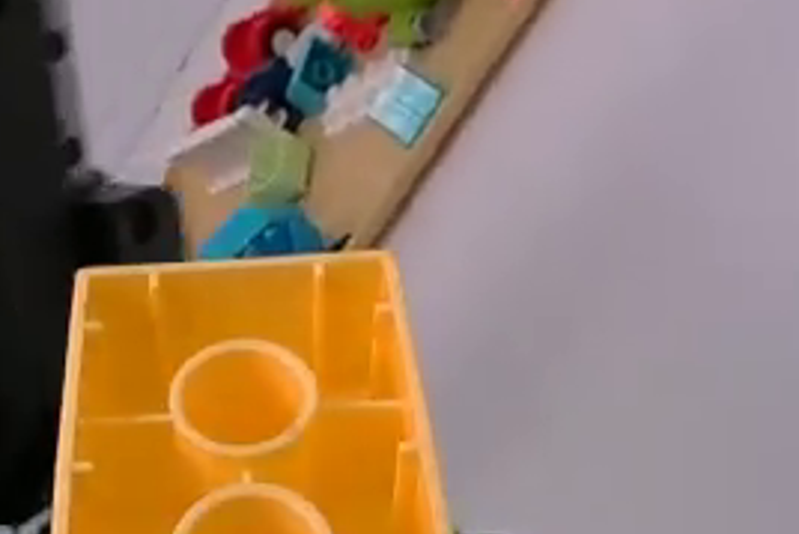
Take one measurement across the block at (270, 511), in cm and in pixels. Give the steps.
Real size: about 3.2 cm
Edge pixels: (51, 526), (443, 500)
Size in the image = sqrt((443 - 51)^2 + (526 - 500)^2) = 393 px
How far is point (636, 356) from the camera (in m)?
0.401
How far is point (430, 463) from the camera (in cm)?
9.8
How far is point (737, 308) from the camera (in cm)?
37.5
